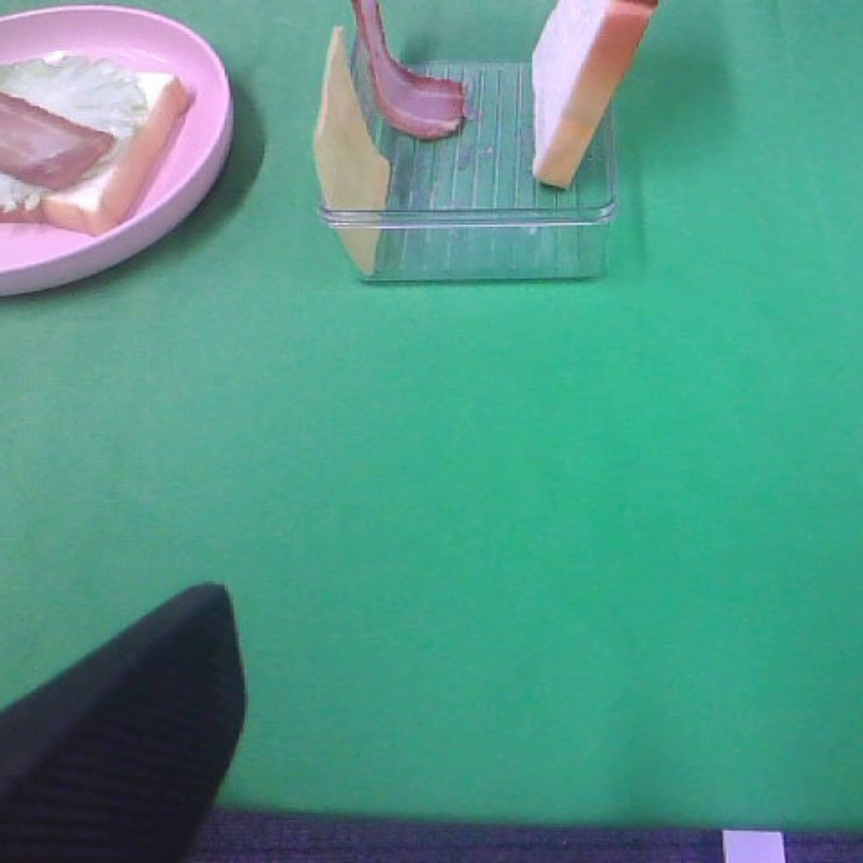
Input: Determine whether the pink plate at x=33, y=256 is within 31 centimetres of the end-effector fingertips. (Y/N)
Output: N
Input: What is the fingertip distance to the bacon strip at x=40, y=148? Give it in centimeters. No need to be exact. Answer in a sentence.
Output: The Euclidean distance from the gripper fingertips to the bacon strip at x=40, y=148 is 45 centimetres.
